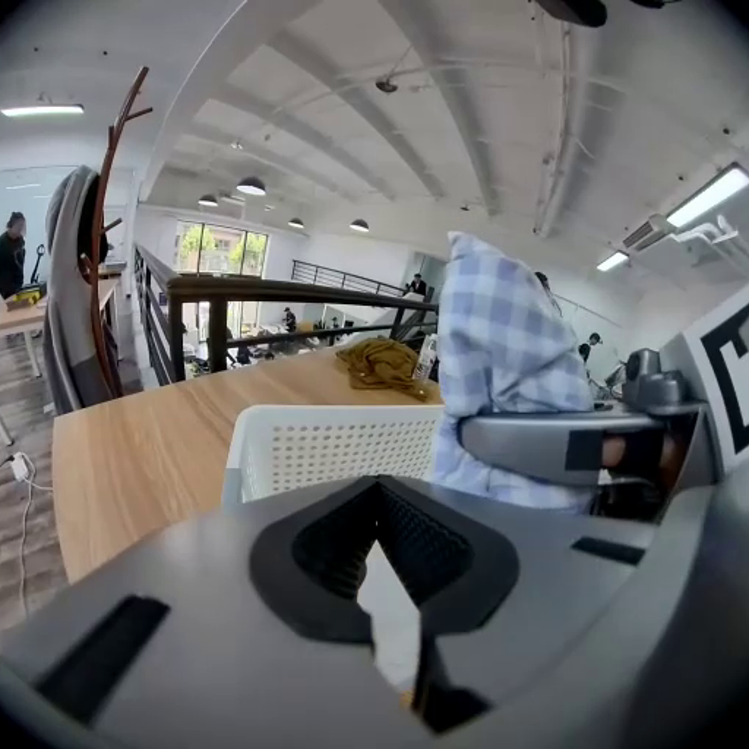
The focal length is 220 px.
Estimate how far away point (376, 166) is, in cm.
391.8
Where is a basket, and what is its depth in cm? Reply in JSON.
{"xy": [334, 438], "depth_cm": 27.9}
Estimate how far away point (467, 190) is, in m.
3.940
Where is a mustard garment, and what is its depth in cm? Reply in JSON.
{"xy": [381, 363], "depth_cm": 82.5}
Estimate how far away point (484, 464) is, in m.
0.132
